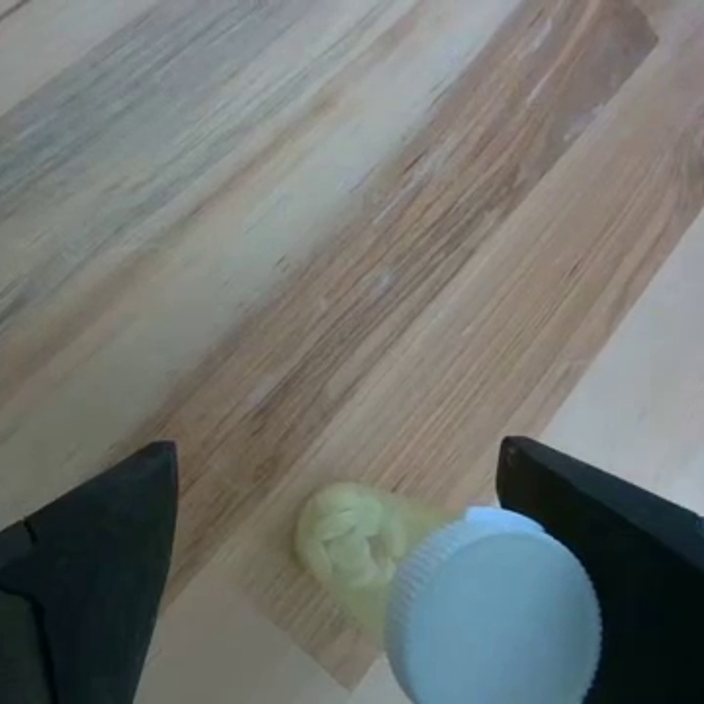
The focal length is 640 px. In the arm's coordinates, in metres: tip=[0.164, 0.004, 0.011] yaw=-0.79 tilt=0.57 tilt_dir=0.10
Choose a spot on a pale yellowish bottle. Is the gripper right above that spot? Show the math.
Pale yellowish bottle: at (442, 585)
Spot straight below the gripper: (285, 459)
Error right in the picture ≈ -0.011 m (as if seen from straight overhead; perspective puts the point's pixel right of the landing spot)
Error up in the picture ≈ -0.009 m
Picture right, in the arm's axes = (cos(yaw), sin(yaw)) = (cos(-0.79), sin(-0.79)) = (0.704, -0.710)
Picture up, in the arm's axes = (-sin(yaw), cos(yaw)) = (0.710, 0.704)
Move = error right × picture right + error up × picture up = -0.011 × (0.704, -0.710) + (-0.009) × (0.710, 0.704) = (-0.014, 0.001) m
Goal = tip + move = (0.164, 0.004) + (-0.014, 0.001) = (0.150, 0.005) m
Distance to move = √((-0.014)² + 0.001²) = 0.014 m
Lined up (within 0.02 m)? 0.014 < 0.02, so yes
